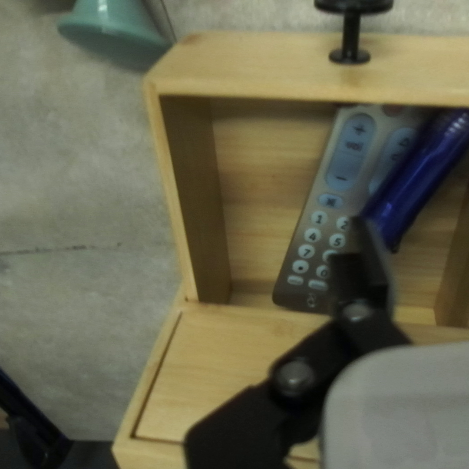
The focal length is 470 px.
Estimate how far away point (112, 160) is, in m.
0.30
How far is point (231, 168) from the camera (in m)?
0.27
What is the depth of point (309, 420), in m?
0.10
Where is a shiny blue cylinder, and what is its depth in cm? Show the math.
Location: (431, 173)
Edge pixels: (405, 158), (441, 183)
Span in the image = √((441 − 405)² + (183 − 158)²) = 44 px
Physical span ≈ 1.9 cm
Depth = focal length × physical span ÷ span in the image = 470 × 1.9 ÷ 44 = 20.3 cm
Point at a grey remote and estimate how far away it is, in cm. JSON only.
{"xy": [322, 218], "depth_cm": 24.9}
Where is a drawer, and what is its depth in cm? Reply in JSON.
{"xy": [353, 74], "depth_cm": 18.0}
